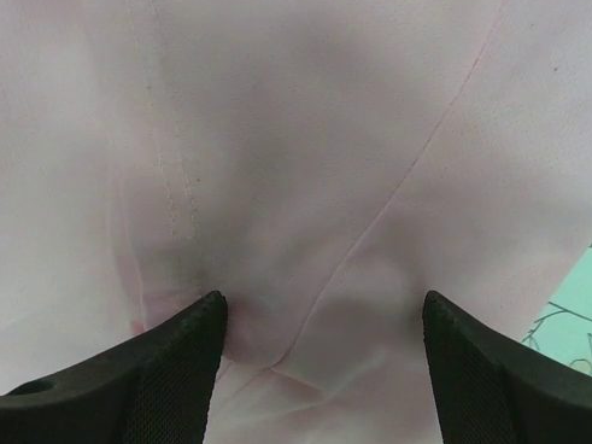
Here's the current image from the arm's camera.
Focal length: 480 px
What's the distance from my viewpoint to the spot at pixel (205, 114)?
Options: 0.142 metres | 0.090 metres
0.142 metres
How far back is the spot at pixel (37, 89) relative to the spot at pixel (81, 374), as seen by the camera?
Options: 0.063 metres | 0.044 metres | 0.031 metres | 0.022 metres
0.063 metres
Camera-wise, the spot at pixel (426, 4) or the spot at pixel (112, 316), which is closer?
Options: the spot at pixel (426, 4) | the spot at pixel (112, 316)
the spot at pixel (426, 4)
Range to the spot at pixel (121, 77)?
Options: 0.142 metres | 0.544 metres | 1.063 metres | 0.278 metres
0.142 metres
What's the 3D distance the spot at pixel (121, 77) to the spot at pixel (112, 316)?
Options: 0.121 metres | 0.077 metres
0.077 metres
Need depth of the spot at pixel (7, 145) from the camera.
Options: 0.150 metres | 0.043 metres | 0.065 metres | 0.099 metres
0.150 metres
